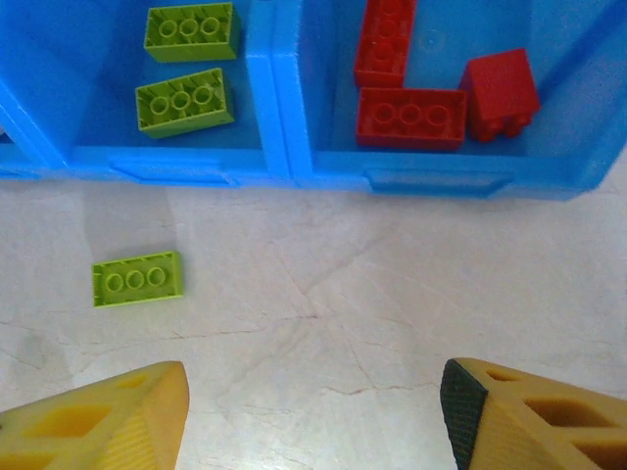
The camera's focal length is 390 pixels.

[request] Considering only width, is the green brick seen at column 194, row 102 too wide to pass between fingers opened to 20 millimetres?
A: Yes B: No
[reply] A
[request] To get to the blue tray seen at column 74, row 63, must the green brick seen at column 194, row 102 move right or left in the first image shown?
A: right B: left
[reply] B
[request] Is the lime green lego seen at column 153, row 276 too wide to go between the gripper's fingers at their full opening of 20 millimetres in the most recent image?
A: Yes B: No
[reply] A
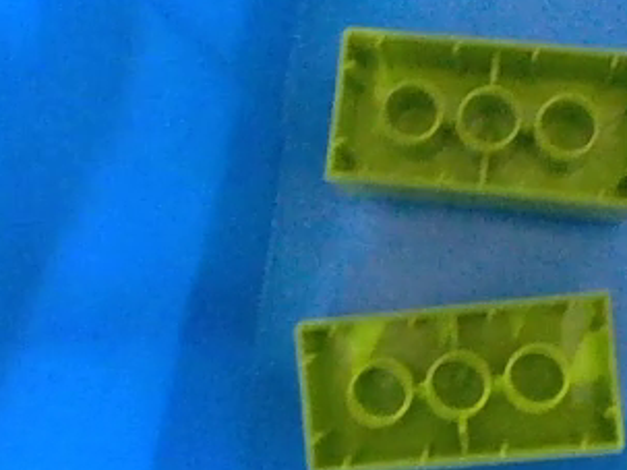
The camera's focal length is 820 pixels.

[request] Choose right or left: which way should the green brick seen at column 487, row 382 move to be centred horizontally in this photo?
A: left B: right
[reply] A
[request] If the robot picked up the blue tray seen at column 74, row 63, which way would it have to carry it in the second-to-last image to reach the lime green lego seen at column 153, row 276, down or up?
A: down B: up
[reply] A
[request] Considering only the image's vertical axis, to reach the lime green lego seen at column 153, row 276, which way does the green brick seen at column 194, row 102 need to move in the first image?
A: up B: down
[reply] B
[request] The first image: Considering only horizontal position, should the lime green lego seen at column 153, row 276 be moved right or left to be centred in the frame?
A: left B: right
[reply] B
